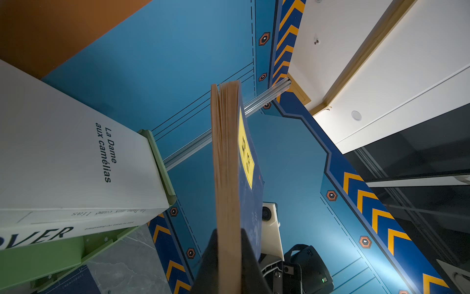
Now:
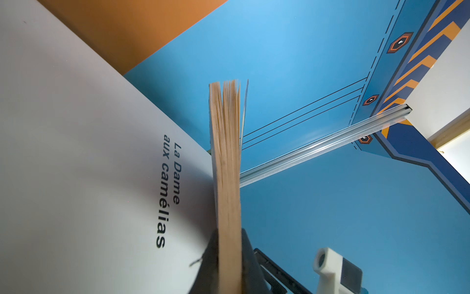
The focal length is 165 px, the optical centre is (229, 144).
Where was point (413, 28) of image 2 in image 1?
[268, 29]
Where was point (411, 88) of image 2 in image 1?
[287, 66]
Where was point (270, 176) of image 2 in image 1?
[205, 146]
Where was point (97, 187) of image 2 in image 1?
[61, 153]
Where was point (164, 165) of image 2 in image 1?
[100, 141]
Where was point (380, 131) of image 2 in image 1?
[275, 99]
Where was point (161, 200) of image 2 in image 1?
[102, 161]
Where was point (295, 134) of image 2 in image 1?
hidden
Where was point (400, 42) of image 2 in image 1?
[264, 38]
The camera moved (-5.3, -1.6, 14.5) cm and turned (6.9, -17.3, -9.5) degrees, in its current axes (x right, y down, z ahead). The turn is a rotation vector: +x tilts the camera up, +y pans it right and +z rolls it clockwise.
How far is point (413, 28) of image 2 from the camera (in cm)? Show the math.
In image 1: (268, 29)
Lens distortion: small, but non-square pixels can throw off triangulation
Depth ≈ 33.7 cm
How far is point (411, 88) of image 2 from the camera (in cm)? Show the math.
In image 1: (287, 66)
Lens distortion: small, but non-square pixels can throw off triangulation
Depth ≈ 52.5 cm
